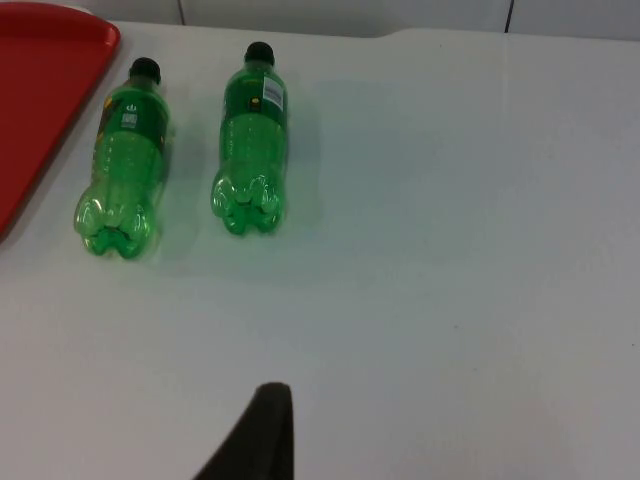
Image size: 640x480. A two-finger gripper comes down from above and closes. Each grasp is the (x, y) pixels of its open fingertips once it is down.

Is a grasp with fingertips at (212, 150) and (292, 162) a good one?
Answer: Yes

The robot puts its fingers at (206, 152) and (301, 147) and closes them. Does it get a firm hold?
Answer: Yes

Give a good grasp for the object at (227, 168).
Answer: [[210, 146], [298, 144]]

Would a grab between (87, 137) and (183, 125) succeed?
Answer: Yes

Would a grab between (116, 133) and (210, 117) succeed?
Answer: No

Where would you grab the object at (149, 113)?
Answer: [[93, 140], [176, 138]]

